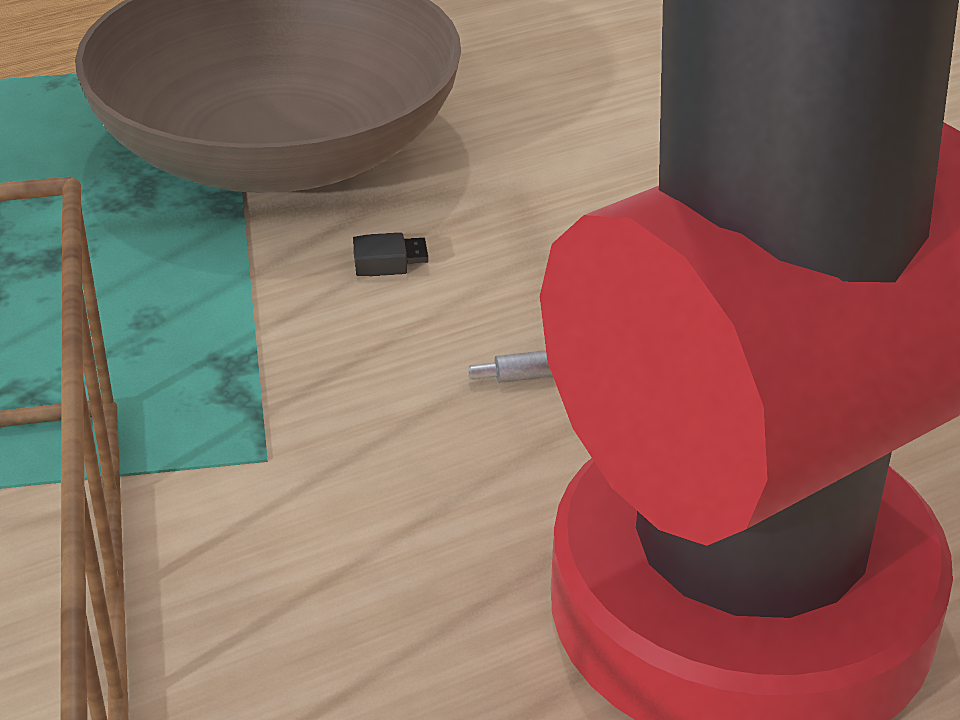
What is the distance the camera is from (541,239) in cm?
69.8

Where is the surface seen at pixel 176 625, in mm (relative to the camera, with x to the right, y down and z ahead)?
(-96, 84, 527)

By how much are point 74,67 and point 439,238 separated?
2.004m

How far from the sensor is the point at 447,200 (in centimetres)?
72.0

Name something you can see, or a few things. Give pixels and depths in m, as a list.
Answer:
- bowl (268, 85): 0.785 m

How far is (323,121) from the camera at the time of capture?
2.498 feet

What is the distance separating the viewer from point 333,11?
79.1 centimetres

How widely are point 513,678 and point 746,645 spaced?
76 mm

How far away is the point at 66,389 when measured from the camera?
0.458m

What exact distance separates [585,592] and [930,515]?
114 mm

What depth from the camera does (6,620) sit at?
52.8 centimetres

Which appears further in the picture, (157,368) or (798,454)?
(157,368)

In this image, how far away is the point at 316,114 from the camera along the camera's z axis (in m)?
0.766

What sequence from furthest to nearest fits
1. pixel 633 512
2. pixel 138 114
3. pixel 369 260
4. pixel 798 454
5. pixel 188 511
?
1. pixel 138 114
2. pixel 369 260
3. pixel 188 511
4. pixel 633 512
5. pixel 798 454

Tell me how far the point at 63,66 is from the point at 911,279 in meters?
2.313

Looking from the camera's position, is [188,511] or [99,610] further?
[188,511]

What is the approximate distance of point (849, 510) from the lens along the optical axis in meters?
0.465

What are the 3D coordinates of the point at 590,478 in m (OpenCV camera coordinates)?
(0.035, 0.038, 0.531)
